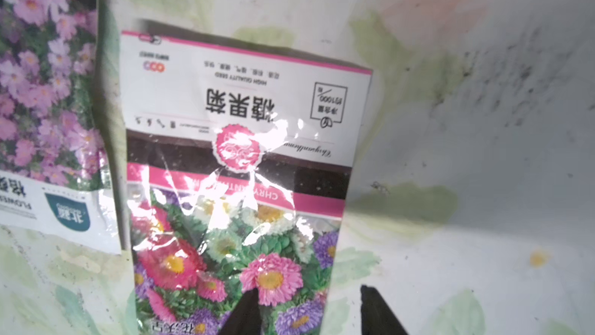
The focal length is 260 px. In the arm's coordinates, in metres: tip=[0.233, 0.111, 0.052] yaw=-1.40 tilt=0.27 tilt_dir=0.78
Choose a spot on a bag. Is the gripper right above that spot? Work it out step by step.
Bag: at (24, 153)
Going straight down, the gripper lands at: (317, 237)
Error right in the image ~ -0.159 m
Error up in the image ~ 0.039 m
Image right, in the arm's axes = (cos(yaw), sin(yaw)) = (cos(-1.40), sin(-1.40)) = (0.170, -0.985)
Image up, in the arm's axes = (-sin(yaw), cos(yaw)) = (0.985, 0.170)
Move = error right * image right + error up * image up = -0.159 * (0.170, -0.985) + 0.039 * (0.985, 0.170) = (0.011, 0.163) m
New position = tip + move = (0.233, 0.111) + (0.011, 0.163) = (0.244, 0.274) m
Length of the move = sqrt(0.011**2 + 0.163**2) = 0.163 m
Lined up (within 0.02 m)? 0.163 >= 0.02, so no
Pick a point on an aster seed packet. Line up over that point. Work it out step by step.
Aster seed packet: at (243, 123)
Going straight down, the gripper lands at: (317, 237)
Error right in the image ~ -0.037 m
Error up in the image ~ 0.055 m
Image right, in the arm's axes = (cos(yaw), sin(yaw)) = (cos(-1.40), sin(-1.40)) = (0.170, -0.985)
Image up, in the arm's axes = (-sin(yaw), cos(yaw)) = (0.985, 0.170)
Move = error right * image right + error up * image up = -0.037 * (0.170, -0.985) + 0.055 * (0.985, 0.170) = (0.048, 0.046) m
New position = tip + move = (0.233, 0.111) + (0.048, 0.046) = (0.281, 0.157) m
Length of the move = sqrt(0.048**2 + 0.046**2) = 0.066 m
Lined up already (within 0.02 m)? 0.066 >= 0.02, so no
